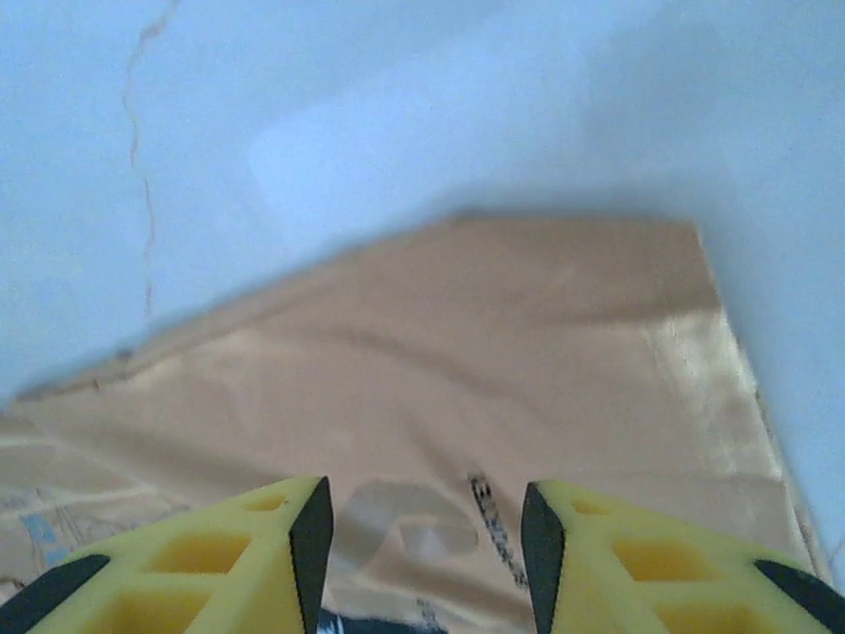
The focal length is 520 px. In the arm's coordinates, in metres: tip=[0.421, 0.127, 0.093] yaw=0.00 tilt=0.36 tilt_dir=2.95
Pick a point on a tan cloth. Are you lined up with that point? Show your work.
Tan cloth: at (502, 344)
Where the gripper would land: (512, 335)
Offset right in the image ≈ -0.003 m
Offset up in the image ≈ -0.003 m
Image right, in the arm's axes = (cos(yaw), sin(yaw)) = (cos(0.00), sin(0.00)) = (1.000, 0.000)
Image up, in the arm's axes = (-sin(yaw), cos(yaw)) = (0.000, 1.000)
Move = offset right × image right + offset up × image up = -0.003 × (1.000, 0.000) + (-0.003) × (0.000, 1.000) = (-0.003, -0.003) m
New position = tip + move = (0.421, 0.127) + (-0.003, -0.003) = (0.418, 0.124) m
Length of the move = √((-0.003)² + (-0.003)²) = 0.004 m
Lined up (within 0.02 m)? 0.004 < 0.02, so yes
